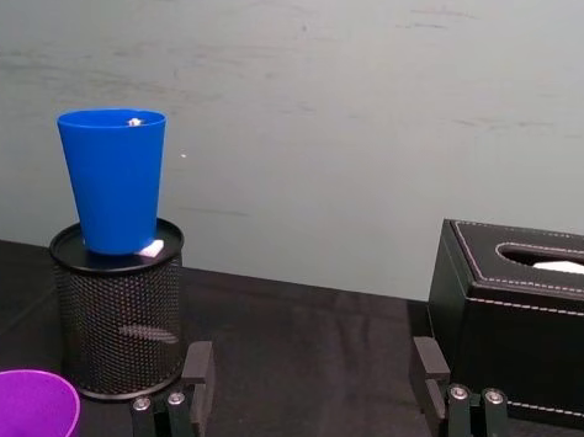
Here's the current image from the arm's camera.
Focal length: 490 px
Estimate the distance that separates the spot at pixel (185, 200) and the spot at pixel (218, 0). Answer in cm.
31.7 cm
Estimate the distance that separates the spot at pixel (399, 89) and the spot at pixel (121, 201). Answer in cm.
52.6 cm
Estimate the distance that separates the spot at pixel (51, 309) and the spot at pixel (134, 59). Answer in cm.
45.9 cm
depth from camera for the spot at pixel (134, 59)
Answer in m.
0.732 m
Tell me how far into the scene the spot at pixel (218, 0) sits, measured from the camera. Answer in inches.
27.1 in
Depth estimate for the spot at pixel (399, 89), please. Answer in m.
0.702 m
